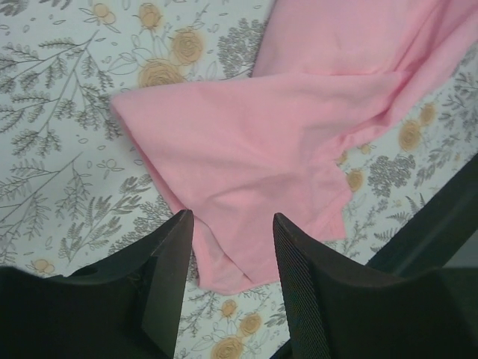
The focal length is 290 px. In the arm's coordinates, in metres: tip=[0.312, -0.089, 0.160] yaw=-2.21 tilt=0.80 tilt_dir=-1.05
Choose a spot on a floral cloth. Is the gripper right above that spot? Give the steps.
Floral cloth: at (78, 197)
Spot straight below the gripper: (179, 182)
Gap right in the image ≈ -0.083 m
Gap up in the image ≈ -0.013 m
Image right, in the arm's axes = (cos(yaw), sin(yaw)) = (cos(-2.21), sin(-2.21)) = (-0.597, -0.803)
Image up, in the arm's axes = (-sin(yaw), cos(yaw)) = (0.803, -0.597)
Move = gap right · image right + gap up · image up = -0.083 · (-0.597, -0.803) + (-0.013) · (0.803, -0.597) = (0.039, 0.074) m
Goal = tip + move = (0.312, -0.089) + (0.039, 0.074) = (0.351, -0.015) m
Distance to move = √(0.039² + 0.074²) = 0.084 m
Lined up (within 0.02 m)? 0.084 ≥ 0.02, so no
